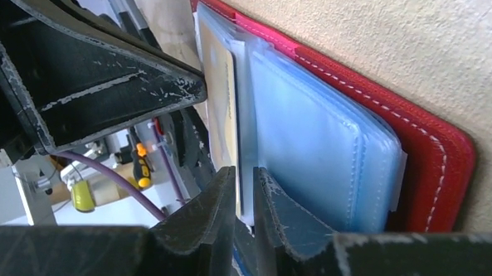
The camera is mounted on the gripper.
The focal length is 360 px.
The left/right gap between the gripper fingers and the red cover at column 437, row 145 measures 0.041 metres right.
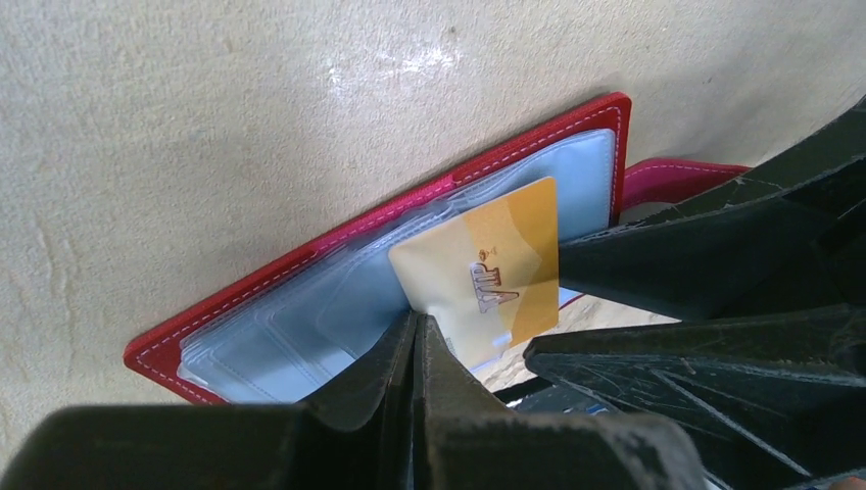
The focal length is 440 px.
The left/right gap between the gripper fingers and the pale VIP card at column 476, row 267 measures 0.020 metres right.
